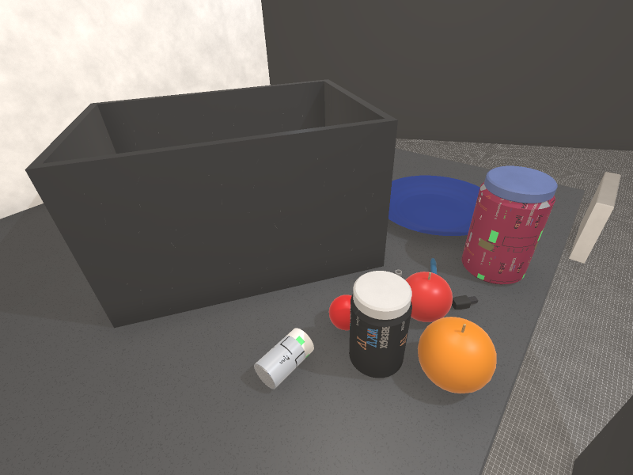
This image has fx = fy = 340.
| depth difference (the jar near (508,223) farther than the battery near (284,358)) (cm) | 6 |
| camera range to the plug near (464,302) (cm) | 44 |
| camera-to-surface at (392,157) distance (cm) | 42 |
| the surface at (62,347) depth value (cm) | 42 |
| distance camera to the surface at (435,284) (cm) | 41 |
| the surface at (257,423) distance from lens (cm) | 34 |
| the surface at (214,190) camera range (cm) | 38 |
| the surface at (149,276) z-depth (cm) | 42 |
